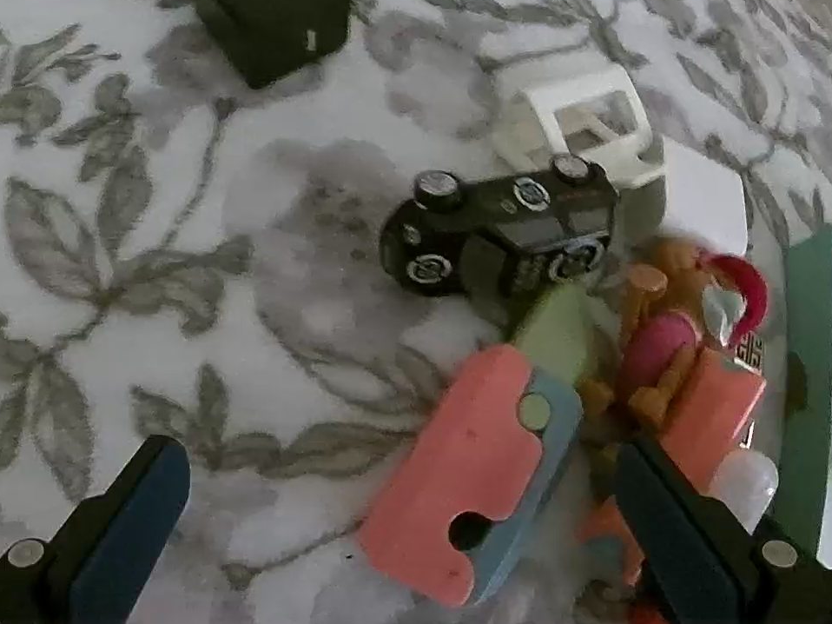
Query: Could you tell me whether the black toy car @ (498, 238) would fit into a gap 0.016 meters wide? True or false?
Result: False
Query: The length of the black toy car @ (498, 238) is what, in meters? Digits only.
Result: 0.068
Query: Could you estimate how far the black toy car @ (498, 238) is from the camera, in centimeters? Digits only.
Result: 13.8
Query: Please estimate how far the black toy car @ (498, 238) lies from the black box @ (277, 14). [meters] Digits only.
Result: 0.099
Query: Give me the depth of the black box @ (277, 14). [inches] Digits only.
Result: 5.9
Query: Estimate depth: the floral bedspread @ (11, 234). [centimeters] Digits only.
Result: 14.3
